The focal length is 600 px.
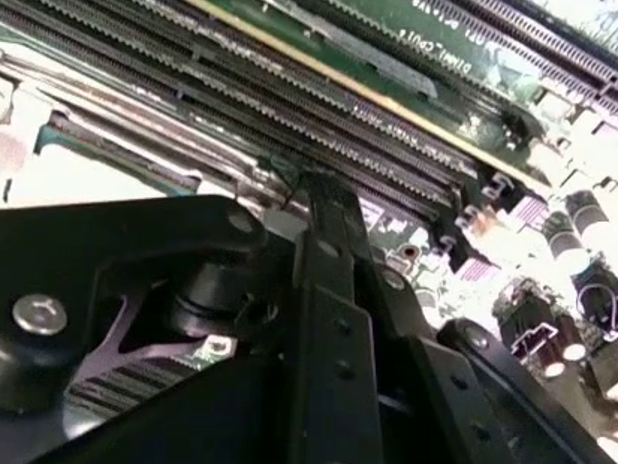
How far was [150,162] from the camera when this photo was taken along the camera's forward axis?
5.85 inches

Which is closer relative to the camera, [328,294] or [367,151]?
[328,294]

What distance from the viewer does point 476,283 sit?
6.73 inches

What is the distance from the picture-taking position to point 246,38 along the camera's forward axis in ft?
0.427

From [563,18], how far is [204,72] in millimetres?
79

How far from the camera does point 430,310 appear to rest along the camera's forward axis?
171 millimetres

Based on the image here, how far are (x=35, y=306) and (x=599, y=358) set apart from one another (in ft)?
0.535

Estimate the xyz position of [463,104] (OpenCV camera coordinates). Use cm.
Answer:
(3.2, -2.7, 12.6)

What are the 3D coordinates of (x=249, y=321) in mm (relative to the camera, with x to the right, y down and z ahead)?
(-11, 17, 110)

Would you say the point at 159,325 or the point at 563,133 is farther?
the point at 563,133

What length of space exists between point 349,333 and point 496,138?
2.30 inches

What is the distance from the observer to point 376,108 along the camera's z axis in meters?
0.136

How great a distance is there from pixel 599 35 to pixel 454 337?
2.85 inches

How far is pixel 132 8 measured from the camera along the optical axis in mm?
128

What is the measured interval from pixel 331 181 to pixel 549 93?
54 millimetres

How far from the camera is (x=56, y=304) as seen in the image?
0.076 metres

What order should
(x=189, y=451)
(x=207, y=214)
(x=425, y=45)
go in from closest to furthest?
1. (x=189, y=451)
2. (x=207, y=214)
3. (x=425, y=45)

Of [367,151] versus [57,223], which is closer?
[57,223]

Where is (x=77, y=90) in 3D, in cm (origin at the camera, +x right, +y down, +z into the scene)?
(-5.6, -3.4, 14.1)

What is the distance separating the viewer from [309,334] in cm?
8.9

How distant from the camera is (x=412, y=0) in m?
0.127

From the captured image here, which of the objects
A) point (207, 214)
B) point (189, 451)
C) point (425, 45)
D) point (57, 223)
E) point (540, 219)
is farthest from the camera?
point (540, 219)

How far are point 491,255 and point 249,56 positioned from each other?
0.074m
